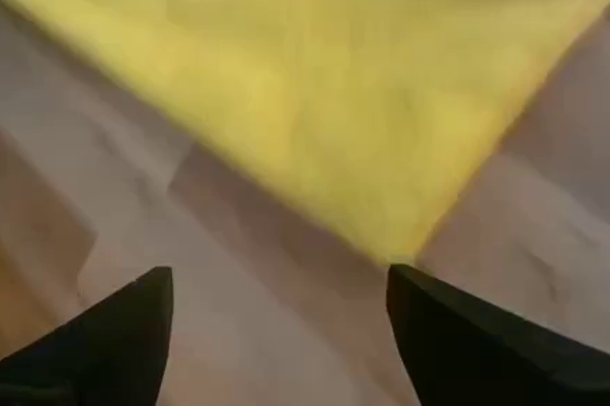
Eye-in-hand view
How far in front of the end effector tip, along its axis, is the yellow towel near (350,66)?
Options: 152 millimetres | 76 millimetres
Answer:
76 millimetres
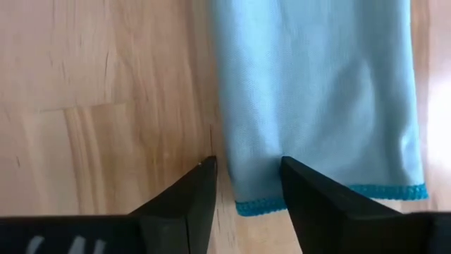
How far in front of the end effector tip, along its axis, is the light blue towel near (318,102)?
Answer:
12 millimetres
